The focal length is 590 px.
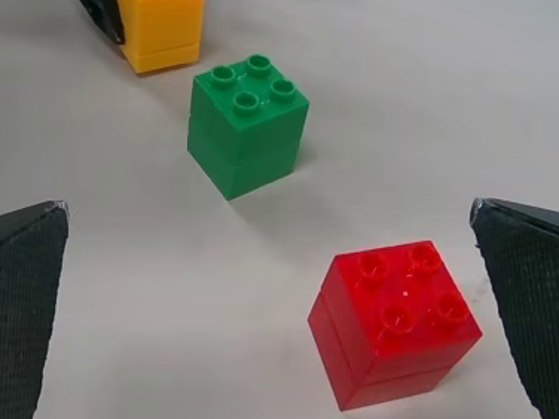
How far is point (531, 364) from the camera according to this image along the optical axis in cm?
9.1

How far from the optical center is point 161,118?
9.13 inches

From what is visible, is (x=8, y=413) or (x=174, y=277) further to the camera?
(x=174, y=277)

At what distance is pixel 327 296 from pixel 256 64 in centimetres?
8.7

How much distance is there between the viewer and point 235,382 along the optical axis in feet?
0.557

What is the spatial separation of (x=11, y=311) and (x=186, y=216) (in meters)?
0.132

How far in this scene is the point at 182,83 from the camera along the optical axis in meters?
0.247

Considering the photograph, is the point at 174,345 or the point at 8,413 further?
the point at 174,345

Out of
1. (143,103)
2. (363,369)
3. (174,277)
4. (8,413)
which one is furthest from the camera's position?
(143,103)

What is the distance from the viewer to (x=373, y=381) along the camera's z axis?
0.154m

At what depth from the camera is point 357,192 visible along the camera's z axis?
8.85 inches

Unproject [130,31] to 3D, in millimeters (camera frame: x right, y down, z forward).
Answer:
(-61, -73, 234)

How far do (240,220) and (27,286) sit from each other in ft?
0.427

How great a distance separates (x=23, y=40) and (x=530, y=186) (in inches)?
8.70

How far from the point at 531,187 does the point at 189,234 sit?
0.442 feet

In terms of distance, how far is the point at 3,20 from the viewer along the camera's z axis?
256 mm

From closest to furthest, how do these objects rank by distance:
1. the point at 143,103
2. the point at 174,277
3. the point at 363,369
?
the point at 363,369, the point at 174,277, the point at 143,103

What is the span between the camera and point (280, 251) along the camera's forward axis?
0.202 meters

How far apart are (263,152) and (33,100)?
100 mm

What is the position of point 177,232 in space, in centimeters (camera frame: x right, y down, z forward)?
(-3.5, 0.8, 20.0)

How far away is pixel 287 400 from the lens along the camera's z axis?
0.170m

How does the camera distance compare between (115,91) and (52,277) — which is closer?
(52,277)

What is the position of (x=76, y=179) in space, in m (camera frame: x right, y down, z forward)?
(-0.073, -0.011, 0.207)
